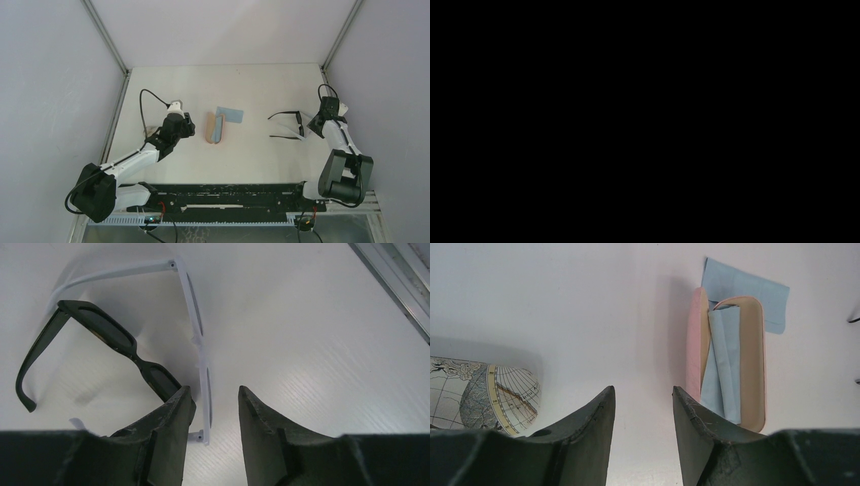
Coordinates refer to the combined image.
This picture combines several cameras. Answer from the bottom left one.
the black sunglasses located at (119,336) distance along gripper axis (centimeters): 5
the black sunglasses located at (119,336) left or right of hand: left
